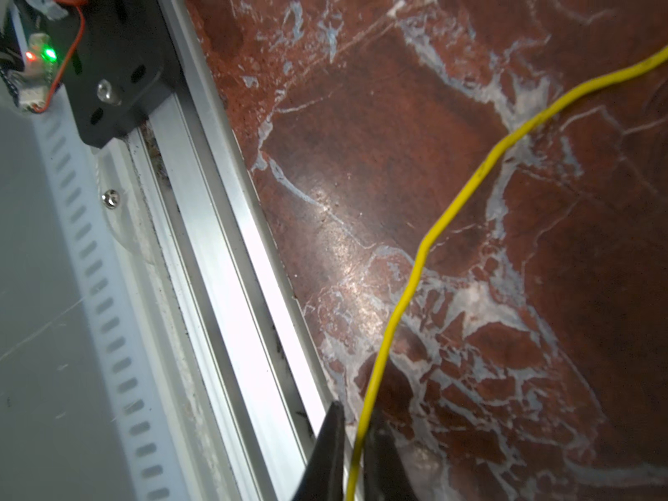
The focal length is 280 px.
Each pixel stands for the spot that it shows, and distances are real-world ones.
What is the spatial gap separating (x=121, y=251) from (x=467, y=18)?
0.192 m

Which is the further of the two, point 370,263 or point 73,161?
point 73,161

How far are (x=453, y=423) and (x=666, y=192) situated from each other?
3.72 inches

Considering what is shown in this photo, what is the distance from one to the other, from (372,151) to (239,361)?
0.107 meters

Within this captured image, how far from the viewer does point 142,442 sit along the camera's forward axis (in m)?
0.157

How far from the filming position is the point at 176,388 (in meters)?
0.148

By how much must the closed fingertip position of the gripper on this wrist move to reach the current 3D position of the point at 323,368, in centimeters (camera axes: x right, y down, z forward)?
(-0.9, -0.4, 2.6)

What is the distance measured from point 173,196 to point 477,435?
173 millimetres

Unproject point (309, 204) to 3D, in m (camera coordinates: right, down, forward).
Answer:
(-0.010, -0.018, 0.122)

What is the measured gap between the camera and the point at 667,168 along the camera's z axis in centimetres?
7.7

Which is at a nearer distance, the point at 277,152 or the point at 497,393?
the point at 497,393

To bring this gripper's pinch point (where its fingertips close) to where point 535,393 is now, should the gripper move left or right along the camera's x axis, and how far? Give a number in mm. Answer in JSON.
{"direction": "right", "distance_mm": 63}

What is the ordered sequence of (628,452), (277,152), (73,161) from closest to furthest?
(628,452) → (277,152) → (73,161)

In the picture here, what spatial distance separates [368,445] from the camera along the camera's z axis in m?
0.091

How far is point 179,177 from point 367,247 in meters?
0.105

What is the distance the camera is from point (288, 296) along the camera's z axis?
127mm

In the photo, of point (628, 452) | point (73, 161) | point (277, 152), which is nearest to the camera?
point (628, 452)

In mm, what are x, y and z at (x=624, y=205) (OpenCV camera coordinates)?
(89, -13, 81)

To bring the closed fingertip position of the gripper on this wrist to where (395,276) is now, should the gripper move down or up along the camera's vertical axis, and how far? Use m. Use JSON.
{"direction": "up", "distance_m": 0.042}

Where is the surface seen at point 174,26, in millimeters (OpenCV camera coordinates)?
(-81, -108, 151)

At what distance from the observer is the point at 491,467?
0.094 metres

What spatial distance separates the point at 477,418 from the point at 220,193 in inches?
5.55

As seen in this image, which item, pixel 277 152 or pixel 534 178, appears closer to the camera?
pixel 534 178

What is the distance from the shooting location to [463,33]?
3.88 inches

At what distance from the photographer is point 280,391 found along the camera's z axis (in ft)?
0.420

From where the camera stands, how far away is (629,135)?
0.080m

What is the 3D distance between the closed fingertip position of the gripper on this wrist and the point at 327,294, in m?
0.042
